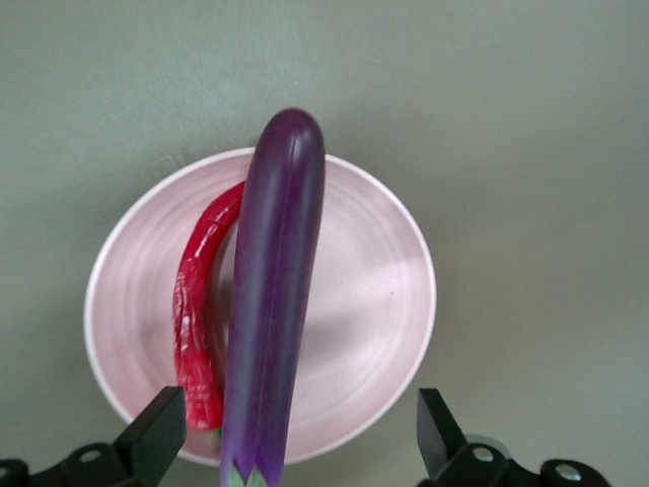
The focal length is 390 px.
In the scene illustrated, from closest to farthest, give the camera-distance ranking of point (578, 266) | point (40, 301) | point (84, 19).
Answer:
1. point (84, 19)
2. point (40, 301)
3. point (578, 266)

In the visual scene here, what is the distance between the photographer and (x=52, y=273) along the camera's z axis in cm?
21.6

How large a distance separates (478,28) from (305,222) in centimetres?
17.4

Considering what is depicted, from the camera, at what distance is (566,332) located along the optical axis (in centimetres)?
31.9

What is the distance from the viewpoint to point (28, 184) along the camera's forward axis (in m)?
0.20

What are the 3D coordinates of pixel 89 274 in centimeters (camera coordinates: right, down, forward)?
(-13.5, 1.5, 22.1)

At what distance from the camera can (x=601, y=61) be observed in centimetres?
26.6

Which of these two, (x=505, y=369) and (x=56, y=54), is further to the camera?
(x=505, y=369)

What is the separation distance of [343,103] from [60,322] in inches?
8.14

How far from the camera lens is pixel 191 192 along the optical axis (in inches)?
8.29

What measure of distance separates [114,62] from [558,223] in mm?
305

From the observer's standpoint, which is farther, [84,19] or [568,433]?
[568,433]

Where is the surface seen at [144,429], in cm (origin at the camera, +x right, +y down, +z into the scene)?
(-5.5, 5.5, 11.8)

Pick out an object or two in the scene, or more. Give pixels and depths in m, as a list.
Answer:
- chili pepper (199,325): 0.217 m

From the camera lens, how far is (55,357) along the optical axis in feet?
0.74

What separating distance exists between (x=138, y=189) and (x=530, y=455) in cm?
37.9

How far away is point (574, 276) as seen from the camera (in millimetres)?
307

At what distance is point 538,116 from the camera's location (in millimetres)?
265
